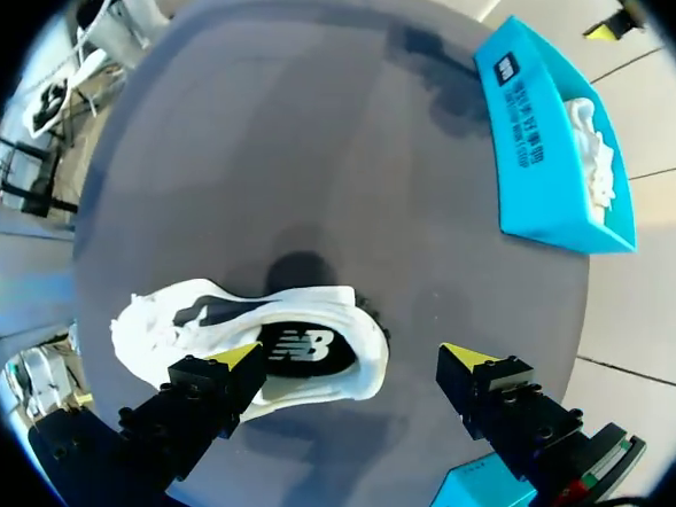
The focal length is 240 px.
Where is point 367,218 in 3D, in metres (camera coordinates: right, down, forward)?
(0.032, -0.037, 0.254)

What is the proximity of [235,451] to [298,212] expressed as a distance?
324 mm

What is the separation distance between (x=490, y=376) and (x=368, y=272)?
0.636 ft

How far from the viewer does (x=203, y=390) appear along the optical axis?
6.3 centimetres

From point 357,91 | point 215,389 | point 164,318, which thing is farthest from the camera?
point 357,91

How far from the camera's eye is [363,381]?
0.441 feet

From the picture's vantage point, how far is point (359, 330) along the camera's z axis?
6.01 inches

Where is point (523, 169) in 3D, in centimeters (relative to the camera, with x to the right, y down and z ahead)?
(23.3, -11.0, 22.5)

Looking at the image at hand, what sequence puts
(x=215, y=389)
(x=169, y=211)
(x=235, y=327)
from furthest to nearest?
(x=169, y=211), (x=235, y=327), (x=215, y=389)

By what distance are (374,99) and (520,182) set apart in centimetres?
21.6

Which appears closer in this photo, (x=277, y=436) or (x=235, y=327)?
(x=235, y=327)

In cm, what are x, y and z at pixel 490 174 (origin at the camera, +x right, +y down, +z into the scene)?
(21.3, -11.3, 27.8)

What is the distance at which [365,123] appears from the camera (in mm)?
259

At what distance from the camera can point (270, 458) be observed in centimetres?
22.7

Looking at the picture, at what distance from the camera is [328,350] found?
0.658 ft

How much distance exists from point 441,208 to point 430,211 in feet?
0.05

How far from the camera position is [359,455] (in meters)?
0.24

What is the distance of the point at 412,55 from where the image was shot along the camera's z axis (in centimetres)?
27.6

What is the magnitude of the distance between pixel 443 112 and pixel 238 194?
28.9 cm

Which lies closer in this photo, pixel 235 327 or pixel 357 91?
pixel 235 327

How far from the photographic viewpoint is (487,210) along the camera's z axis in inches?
10.78

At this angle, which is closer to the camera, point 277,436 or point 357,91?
point 277,436

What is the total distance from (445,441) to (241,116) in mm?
529
